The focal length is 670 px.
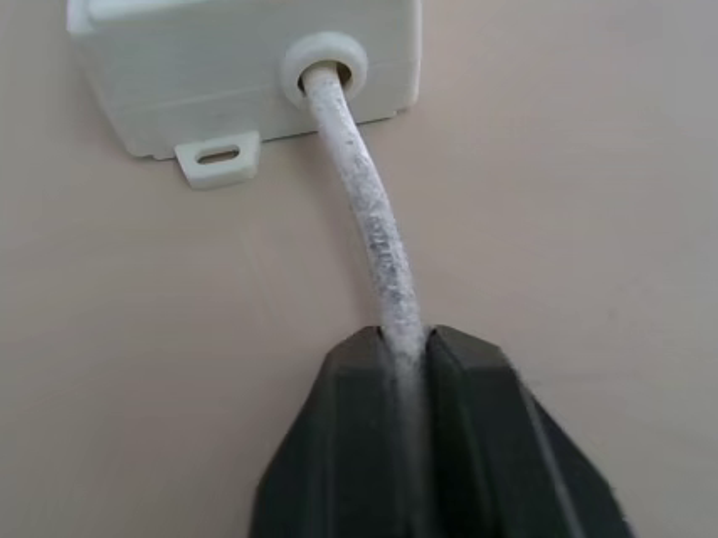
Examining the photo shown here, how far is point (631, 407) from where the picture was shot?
0.321 feet

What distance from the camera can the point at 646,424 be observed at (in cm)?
9.7

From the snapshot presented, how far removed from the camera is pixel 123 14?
10.3 cm

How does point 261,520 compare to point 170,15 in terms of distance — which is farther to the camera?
point 170,15

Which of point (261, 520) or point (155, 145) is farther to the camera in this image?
point (155, 145)

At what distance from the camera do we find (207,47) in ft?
0.359

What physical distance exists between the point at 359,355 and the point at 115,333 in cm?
5.0

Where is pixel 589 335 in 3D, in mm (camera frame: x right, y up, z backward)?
(36, -10, -104)

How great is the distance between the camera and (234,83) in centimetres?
11.5

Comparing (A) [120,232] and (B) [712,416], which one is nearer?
(B) [712,416]

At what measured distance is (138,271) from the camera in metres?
0.117

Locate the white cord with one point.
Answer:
[367,216]

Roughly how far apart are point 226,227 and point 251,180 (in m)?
0.011

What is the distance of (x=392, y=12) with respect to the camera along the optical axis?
4.33 inches

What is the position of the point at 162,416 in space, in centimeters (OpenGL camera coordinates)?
(-3.1, -2.3, -10.1)

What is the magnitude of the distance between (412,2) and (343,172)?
0.097 feet

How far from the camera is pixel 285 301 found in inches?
4.35
